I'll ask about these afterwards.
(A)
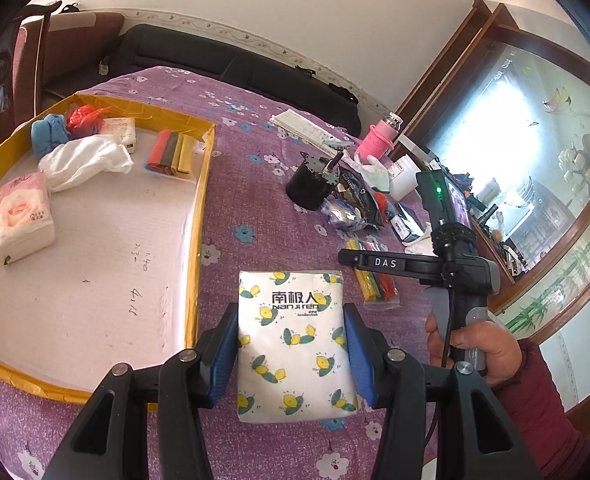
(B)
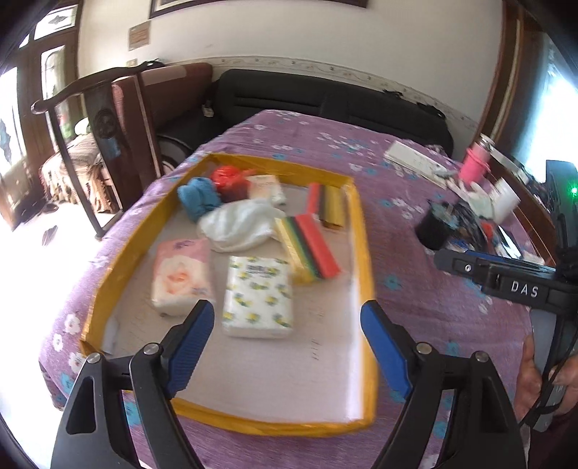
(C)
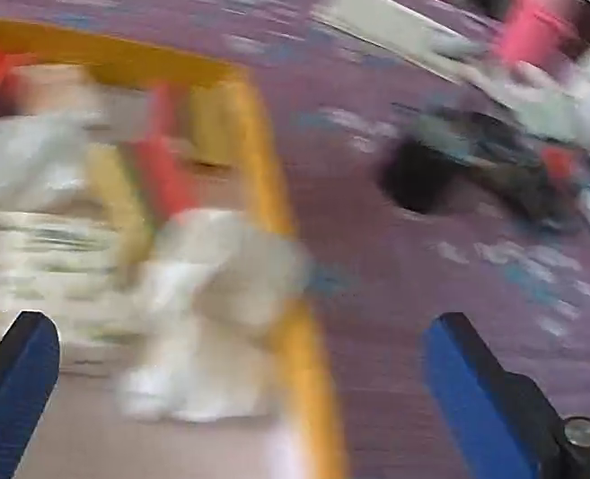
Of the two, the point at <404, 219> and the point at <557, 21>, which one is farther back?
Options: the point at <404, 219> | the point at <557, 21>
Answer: the point at <557, 21>
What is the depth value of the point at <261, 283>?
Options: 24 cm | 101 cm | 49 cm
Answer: 24 cm
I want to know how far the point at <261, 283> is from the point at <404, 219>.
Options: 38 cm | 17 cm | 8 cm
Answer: 17 cm
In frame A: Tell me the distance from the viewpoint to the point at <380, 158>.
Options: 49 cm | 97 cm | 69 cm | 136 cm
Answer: 69 cm
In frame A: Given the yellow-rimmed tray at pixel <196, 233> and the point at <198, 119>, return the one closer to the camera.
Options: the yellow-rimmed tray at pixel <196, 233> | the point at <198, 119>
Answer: the yellow-rimmed tray at pixel <196, 233>
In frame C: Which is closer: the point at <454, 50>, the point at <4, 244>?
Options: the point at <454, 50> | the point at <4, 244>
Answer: the point at <4, 244>
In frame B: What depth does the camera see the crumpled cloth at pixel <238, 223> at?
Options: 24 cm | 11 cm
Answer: 24 cm
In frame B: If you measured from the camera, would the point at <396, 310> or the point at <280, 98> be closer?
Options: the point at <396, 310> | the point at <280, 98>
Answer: the point at <396, 310>
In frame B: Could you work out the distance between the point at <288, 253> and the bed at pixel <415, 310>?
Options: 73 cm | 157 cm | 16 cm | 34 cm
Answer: 16 cm
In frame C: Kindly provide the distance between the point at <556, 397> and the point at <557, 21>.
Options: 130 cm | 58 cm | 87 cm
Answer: 58 cm
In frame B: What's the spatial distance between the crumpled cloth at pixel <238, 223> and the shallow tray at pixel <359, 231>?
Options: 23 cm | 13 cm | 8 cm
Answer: 13 cm
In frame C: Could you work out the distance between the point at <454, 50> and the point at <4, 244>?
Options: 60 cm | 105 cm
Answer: 60 cm
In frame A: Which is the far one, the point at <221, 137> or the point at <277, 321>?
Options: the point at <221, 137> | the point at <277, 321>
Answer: the point at <221, 137>
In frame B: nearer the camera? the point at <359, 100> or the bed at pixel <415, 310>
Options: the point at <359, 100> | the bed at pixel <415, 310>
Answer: the bed at pixel <415, 310>
